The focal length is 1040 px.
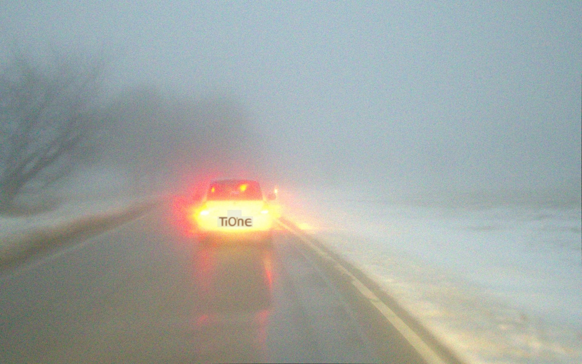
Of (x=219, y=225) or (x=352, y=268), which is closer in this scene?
(x=352, y=268)

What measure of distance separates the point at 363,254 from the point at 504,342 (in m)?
9.95

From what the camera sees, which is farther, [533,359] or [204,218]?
[204,218]

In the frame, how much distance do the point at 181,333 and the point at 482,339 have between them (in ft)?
9.11

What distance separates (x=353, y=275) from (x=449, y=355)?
6588mm

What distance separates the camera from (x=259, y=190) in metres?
21.0

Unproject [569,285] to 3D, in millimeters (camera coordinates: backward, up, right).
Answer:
(-15407, -1580, 4158)

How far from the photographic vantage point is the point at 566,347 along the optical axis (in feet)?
29.9

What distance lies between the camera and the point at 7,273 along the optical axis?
16709 mm

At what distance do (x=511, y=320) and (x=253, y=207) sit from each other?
10.6 m

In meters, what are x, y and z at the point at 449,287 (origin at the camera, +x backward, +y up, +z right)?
(-13.82, -1.44, 2.13)

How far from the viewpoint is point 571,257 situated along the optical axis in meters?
21.6

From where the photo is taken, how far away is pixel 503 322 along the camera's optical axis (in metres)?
10.7

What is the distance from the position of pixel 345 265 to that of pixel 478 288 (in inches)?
126

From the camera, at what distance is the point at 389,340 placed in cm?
932

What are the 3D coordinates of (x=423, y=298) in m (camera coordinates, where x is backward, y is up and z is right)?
(-12.33, -1.41, 1.59)

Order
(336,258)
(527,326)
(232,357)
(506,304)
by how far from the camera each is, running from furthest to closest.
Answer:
1. (336,258)
2. (506,304)
3. (527,326)
4. (232,357)

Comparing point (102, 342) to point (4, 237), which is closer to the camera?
point (102, 342)

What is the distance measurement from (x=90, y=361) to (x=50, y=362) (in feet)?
1.04

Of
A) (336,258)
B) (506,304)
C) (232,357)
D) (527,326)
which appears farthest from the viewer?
(336,258)

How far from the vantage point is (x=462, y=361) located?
8289mm

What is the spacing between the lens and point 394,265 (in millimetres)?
16625

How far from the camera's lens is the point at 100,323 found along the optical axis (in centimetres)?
1043
